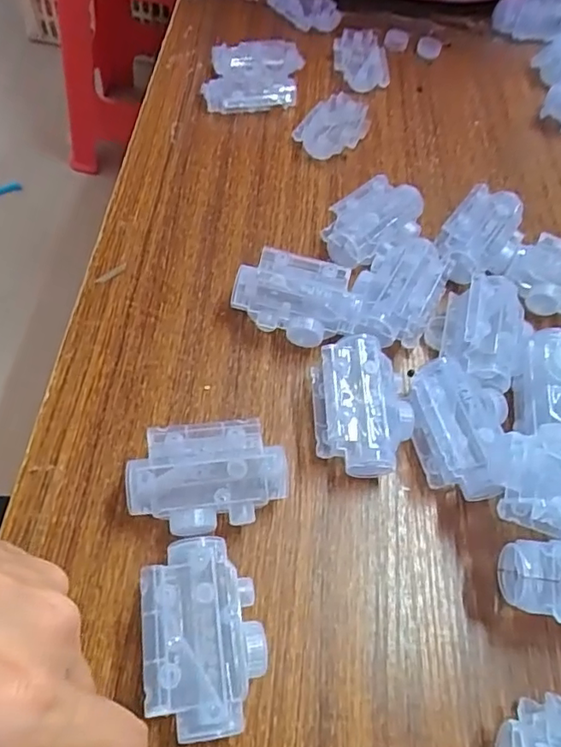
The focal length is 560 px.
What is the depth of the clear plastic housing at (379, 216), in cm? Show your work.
Edges: (326, 250), (418, 190)
True size: about 6.7 cm
Size in pixels = sqrt((418 - 326)^2 + (250 - 190)^2) = 110 px
Depth = focal length * true size / size in pixels = 560 * 6.7 / 110 = 34.1 cm
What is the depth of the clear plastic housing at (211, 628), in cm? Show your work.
Edges: (198, 536), (204, 742)
True size: about 8.0 cm
Size in pixels = sqrt((204 - 198)^2 + (742 - 536)^2) = 206 px
Depth = focal length * true size / size in pixels = 560 * 8.0 / 206 = 21.7 cm
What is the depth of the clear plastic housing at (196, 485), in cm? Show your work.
Edges: (124, 478), (288, 478)
True size: about 7.3 cm
Size in pixels = 288 - 124 = 164 px
Depth = focal length * true size / size in pixels = 560 * 7.3 / 164 = 24.9 cm
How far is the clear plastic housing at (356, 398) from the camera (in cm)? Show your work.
Edges: (362, 335), (362, 478)
True size: about 7.1 cm
Size in pixels = 478 - 335 = 143 px
Depth = focal length * true size / size in pixels = 560 * 7.1 / 143 = 27.8 cm
